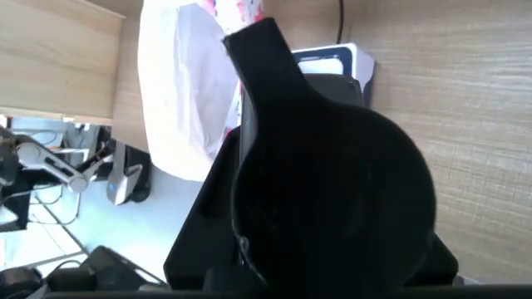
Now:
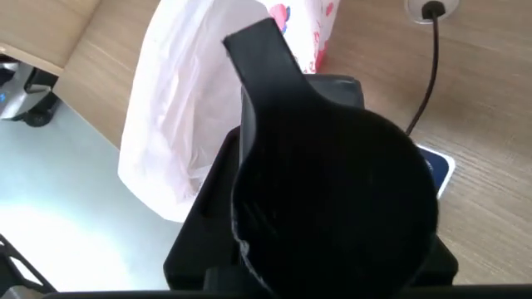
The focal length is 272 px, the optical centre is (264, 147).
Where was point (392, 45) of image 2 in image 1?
out of view
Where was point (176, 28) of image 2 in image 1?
[158, 49]
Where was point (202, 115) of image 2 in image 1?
[203, 105]
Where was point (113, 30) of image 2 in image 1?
[131, 75]
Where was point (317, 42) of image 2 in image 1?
[253, 10]
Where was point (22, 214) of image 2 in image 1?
[136, 254]
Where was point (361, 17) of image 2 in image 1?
out of view
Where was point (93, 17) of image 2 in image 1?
[117, 73]
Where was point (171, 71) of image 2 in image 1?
[167, 81]
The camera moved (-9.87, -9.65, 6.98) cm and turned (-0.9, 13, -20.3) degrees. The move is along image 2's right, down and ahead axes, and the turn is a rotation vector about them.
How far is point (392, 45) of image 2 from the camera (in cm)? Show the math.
In image 1: out of view, so can't triangulate
Estimated depth ≈ 34.1 cm
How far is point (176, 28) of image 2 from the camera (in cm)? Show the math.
In image 1: (158, 49)
Lens distortion: small
Corrected for the turn = (158, 49) rotated by (0.9, -13, 20.3) degrees = (128, -13)
Parallax in x = 128 − 176 = -48 px
Pixels from centre = 128 − 264 = -136 px
Depth = (focal length × move right − pixels from centre × move ahead) / parallax = (272 × (-9.87) − (-136) × 6.98) / (-48) = (-2684.64 − (-949.28)) / (-48) = -1735.36 / (-48) = 36.2 cm
